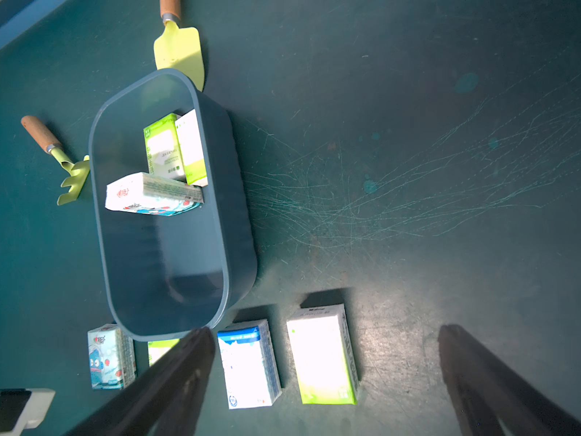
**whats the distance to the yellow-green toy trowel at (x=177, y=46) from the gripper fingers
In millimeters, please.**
369

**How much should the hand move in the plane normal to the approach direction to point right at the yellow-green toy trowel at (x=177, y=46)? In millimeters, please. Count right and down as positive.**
(-185, -119)

